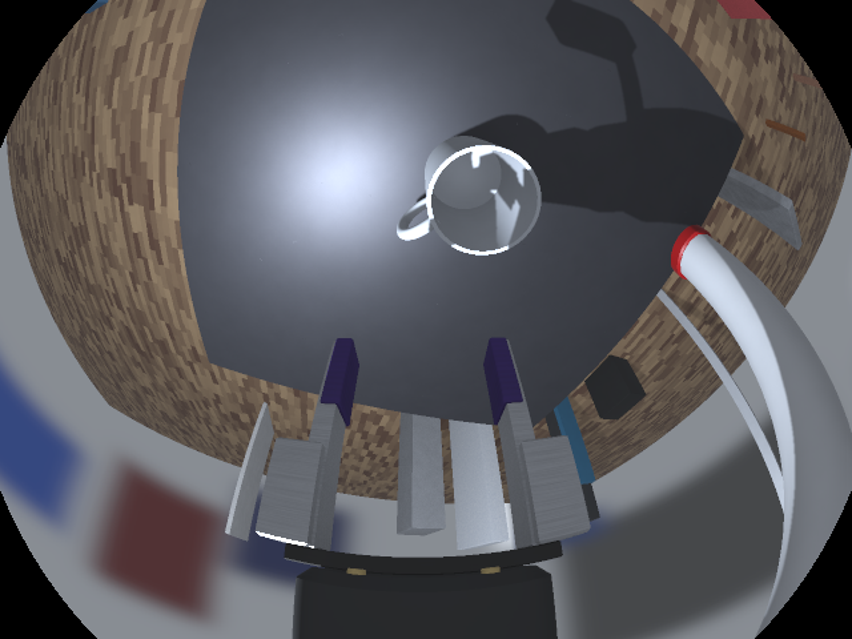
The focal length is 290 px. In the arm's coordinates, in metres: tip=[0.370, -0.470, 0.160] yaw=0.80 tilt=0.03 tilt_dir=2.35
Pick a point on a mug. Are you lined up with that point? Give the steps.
Mug: at (475, 197)
Where the gripper would land: (420, 211)
Gap right in the picture ≈ 0.058 m
Gap up in the picture ≈ 0.020 m
Picture right, in the arm's axes = (cos(yaw), sin(yaw)) = (cos(0.80), sin(0.80)) = (0.697, 0.717)
Picture up, in the arm's axes = (-sin(yaw), cos(yaw)) = (-0.717, 0.697)
Move = gap right × picture right + gap up × picture up = 0.058 × (0.697, 0.717) + 0.020 × (-0.717, 0.697) = (0.026, 0.056) m
Target = tip + move = (0.370, -0.470) + (0.026, 0.056) = (0.396, -0.414) m
Distance to move = √(0.026² + 0.056²) = 0.062 m
Lined up (within 0.02 m)? 0.062 ≥ 0.02, so no
